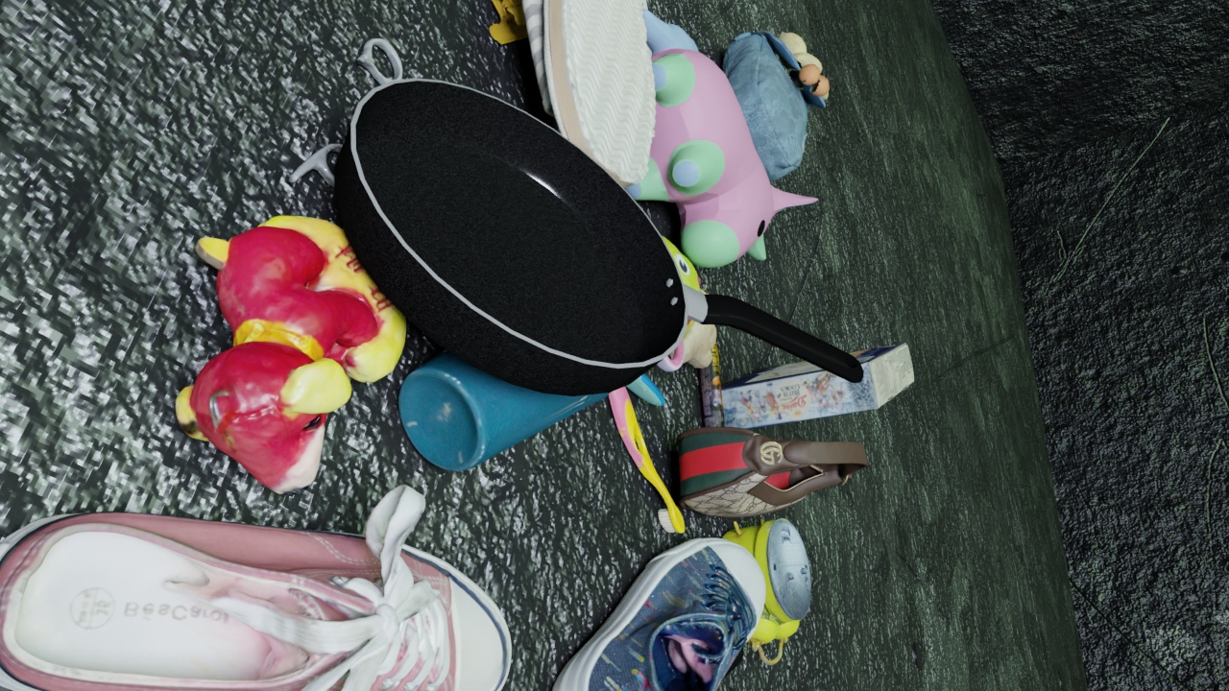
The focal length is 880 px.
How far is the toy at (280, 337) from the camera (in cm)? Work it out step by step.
Edges: (288, 216), (288, 492)
Real span parallel to the image plane ≈ 12.2 cm
Span in the image = 492 - 216 = 276 px
Depth = focal length · real span / span in the image = 880 · 12.2 / 276 = 38.9 cm
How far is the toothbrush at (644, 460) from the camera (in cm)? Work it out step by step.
Edges: (614, 390), (677, 533)
Real span parallel to the image plane ≈ 11.6 cm
Span in the image = √((677 - 614)² + (533 - 390)²) = 156 px
Depth = focal length · real span / span in the image = 880 · 11.6 / 156 = 65.4 cm
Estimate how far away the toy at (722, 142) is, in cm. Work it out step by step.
Edges: (757, 32), (757, 260)
Real span parallel to the image plane ≈ 19.1 cm
Span in the image = 260 - 32 = 228 px
Depth = focal length · real span / span in the image = 880 · 19.1 / 228 = 73.7 cm
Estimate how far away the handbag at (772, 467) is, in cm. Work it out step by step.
Edges: (678, 464), (866, 464)
Real span parallel to the image plane ≈ 14.7 cm
Span in the image = 866 - 678 = 188 px
Depth = focal length · real span / span in the image = 880 · 14.7 / 188 = 68.8 cm
